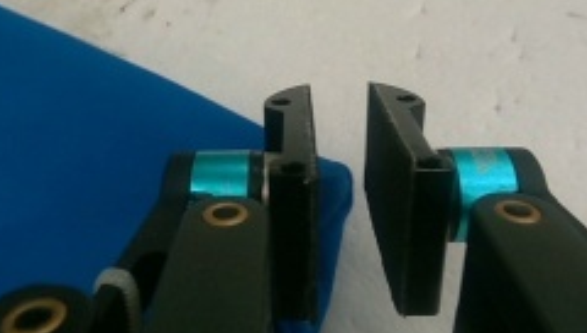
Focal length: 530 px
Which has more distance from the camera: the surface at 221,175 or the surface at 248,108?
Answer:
the surface at 248,108
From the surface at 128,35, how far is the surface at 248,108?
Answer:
about 2.1 inches
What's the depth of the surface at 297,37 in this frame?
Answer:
about 6.4 inches
